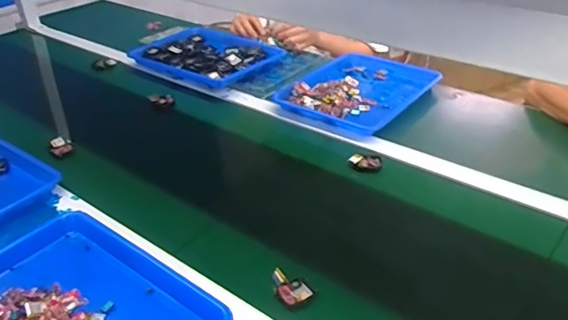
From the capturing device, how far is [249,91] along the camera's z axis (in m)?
1.080

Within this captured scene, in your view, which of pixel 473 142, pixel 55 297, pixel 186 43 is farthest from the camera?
pixel 186 43

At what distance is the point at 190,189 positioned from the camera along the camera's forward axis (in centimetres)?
109.9

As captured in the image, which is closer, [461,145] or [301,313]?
[301,313]

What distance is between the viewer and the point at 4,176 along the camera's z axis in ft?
2.761

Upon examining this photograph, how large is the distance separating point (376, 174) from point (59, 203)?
1.652 feet

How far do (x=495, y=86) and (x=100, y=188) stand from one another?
6.485 feet

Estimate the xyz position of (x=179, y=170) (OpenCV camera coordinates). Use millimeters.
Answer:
(-222, 23, 1093)

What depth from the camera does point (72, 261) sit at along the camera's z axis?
68.6 cm

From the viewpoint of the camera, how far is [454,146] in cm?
101.4

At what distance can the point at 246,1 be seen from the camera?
16.61 inches

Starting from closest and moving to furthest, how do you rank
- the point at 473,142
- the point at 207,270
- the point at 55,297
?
1. the point at 55,297
2. the point at 207,270
3. the point at 473,142

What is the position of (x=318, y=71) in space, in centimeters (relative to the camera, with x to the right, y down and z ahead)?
(7.5, -19.1, 111.5)

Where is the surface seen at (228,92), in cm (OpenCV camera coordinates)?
(-11.8, -14.1, 108.5)

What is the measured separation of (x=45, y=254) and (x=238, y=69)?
0.583 metres

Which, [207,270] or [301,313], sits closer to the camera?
[301,313]

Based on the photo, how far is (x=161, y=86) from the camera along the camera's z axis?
1.112 m

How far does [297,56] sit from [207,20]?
128.7 cm

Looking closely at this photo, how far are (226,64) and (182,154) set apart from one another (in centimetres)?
22.6

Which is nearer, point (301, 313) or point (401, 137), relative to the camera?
point (301, 313)

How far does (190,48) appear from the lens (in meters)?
1.224

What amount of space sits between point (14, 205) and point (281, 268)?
1.341 ft

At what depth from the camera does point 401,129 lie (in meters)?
1.067
